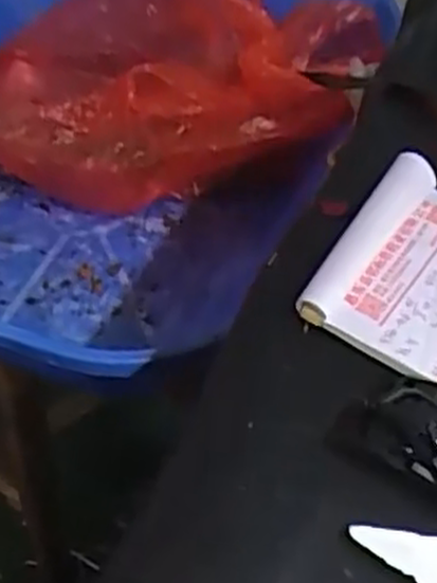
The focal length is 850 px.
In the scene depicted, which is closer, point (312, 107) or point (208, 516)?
point (208, 516)

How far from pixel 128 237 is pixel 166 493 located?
521 mm

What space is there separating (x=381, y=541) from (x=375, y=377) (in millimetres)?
89

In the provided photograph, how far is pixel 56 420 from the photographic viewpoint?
0.890 meters

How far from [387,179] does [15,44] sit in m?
0.632

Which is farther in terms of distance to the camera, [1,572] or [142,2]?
[1,572]

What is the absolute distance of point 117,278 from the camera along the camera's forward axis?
83.7 cm

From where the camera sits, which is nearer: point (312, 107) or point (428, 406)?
point (428, 406)

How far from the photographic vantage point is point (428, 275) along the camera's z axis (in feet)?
1.511

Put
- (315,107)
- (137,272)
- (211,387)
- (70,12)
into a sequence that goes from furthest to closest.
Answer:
(70,12), (137,272), (315,107), (211,387)

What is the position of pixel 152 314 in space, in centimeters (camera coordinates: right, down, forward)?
(-6.2, 2.2, 80.5)

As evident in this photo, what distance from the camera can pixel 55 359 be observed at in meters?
0.565

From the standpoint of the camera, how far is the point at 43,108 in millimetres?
878

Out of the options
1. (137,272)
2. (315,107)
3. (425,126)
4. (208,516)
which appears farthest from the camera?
(137,272)

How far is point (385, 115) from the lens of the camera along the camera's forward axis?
1.928 feet

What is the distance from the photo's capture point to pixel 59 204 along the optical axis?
90.5cm

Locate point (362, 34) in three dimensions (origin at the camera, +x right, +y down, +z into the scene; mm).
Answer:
(129, -229, 779)

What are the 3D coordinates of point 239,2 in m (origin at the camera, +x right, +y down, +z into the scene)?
(0.020, -0.275, 0.837)

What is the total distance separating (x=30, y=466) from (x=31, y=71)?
0.433m

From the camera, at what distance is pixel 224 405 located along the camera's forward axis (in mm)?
424

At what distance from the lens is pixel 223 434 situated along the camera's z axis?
0.407 m

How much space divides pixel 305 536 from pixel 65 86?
0.696 metres

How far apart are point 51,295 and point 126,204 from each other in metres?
0.133
